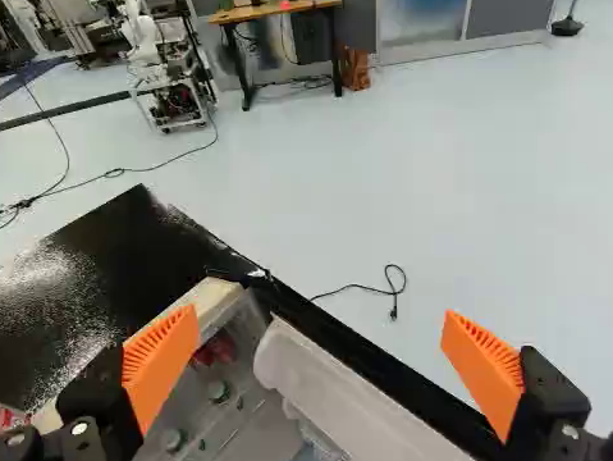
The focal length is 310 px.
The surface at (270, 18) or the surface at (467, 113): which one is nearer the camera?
surface at (467, 113)

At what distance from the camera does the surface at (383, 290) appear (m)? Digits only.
1.31

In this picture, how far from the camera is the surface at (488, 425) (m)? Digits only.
0.26

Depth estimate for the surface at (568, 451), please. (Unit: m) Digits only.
0.09

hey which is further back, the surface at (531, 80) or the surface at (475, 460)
surface at (531, 80)

